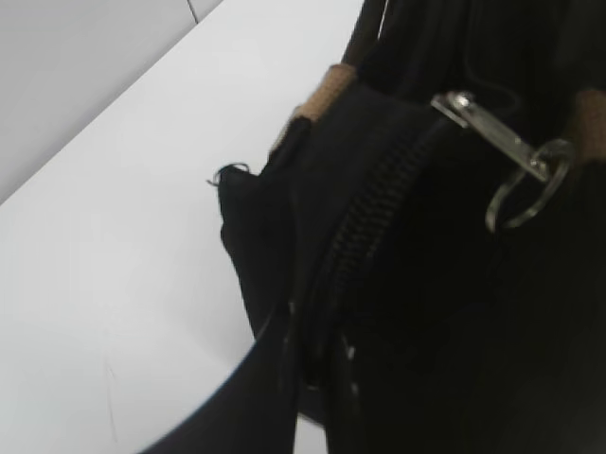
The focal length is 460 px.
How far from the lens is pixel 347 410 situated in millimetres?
73

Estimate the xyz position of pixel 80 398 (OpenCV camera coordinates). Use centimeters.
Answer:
(-14.1, 11.9, 29.8)

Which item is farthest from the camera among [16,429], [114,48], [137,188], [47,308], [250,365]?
[114,48]

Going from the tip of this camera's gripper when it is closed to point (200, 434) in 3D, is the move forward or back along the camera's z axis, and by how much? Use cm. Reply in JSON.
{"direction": "back", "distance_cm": 5.5}

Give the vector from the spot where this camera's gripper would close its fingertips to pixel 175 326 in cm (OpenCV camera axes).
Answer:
(-8.8, 4.6, 19.3)

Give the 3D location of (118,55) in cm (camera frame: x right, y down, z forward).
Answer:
(-20.0, -17.0, 50.9)

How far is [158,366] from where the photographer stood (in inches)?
11.78

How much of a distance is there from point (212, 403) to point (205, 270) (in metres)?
0.267

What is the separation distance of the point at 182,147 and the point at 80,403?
225mm

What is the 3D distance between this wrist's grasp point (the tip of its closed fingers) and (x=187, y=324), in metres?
0.213

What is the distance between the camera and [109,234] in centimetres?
38.1

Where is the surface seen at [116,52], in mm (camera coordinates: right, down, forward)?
(-201, -172, 506)

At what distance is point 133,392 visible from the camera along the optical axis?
0.292 m

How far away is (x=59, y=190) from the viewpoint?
42.8 centimetres

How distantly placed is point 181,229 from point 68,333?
0.106 metres

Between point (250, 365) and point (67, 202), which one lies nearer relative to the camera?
point (250, 365)

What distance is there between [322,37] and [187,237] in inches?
10.22

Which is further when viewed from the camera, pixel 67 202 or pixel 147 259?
pixel 67 202

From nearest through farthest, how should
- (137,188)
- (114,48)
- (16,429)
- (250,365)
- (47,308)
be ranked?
(250,365), (16,429), (47,308), (137,188), (114,48)

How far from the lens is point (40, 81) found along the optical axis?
1.472 ft

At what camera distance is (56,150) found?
485mm

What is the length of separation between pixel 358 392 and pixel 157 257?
0.300 metres

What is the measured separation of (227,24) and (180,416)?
431 millimetres

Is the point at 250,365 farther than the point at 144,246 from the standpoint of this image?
No

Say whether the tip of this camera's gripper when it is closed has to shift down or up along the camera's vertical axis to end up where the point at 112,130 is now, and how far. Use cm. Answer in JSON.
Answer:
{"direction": "up", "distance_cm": 11.2}

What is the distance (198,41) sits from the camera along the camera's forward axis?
53.6 centimetres

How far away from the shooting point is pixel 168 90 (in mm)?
488
